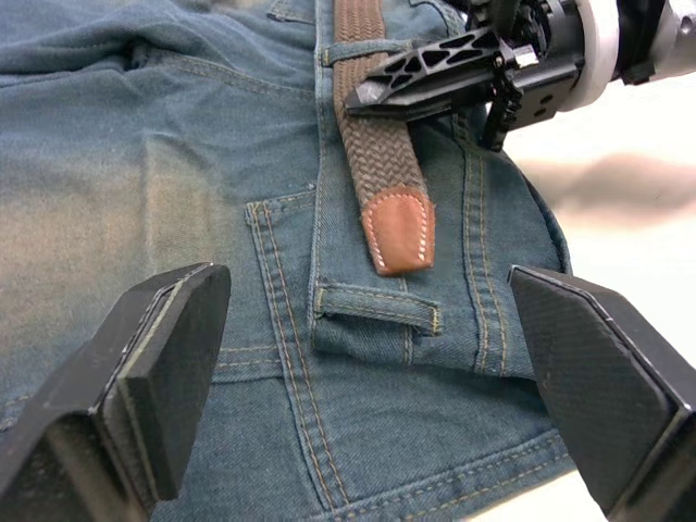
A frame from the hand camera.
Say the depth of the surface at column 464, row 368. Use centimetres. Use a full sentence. The surface at column 464, row 368 is at a depth of 17.4 centimetres.
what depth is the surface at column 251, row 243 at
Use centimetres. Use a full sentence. In this image, the depth of the surface at column 251, row 243 is roughly 20.8 centimetres.
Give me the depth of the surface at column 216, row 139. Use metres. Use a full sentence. Seen from the camera, the surface at column 216, row 139 lies at a depth of 0.248 metres.
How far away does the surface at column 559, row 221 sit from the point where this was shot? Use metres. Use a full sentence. The range from the camera to the surface at column 559, row 221 is 0.238 metres.
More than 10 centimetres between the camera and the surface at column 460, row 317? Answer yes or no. Yes.
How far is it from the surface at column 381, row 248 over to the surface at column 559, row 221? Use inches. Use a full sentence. Between the surface at column 381, row 248 and the surface at column 559, row 221, the distance is 4.4 inches.
